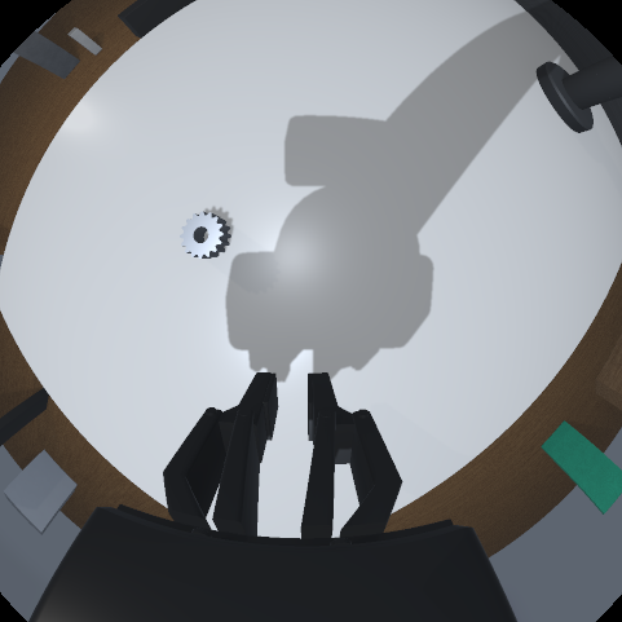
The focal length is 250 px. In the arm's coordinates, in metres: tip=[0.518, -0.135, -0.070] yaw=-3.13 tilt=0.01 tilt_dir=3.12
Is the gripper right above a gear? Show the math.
Gear: pixel (199, 233)
Going straight down, the gripper lands at: (294, 373)
Offset right in the picture: about -0.055 m
Offset up in the picture: about 0.092 m
Picture right, in the arm's axes = (cos(yaw), sin(yaw)) = (cos(-3.13), sin(-3.13)) = (-1.000, -0.012)
Picture up, in the arm's axes = (-sin(yaw), cos(yaw)) = (0.012, -1.000)
Move = offset right * picture right + offset up * picture up = -0.055 * (-1.000, -0.012) + 0.092 * (0.012, -1.000) = (0.056, -0.091) m
Target = tip + move = (0.518, -0.135) + (0.056, -0.091) = (0.574, -0.226) m
Length of the move = sqrt(0.056^2 + (-0.091)^2) = 0.107 m
Lined up (within 0.02 m)? 0.107 >= 0.02, so no
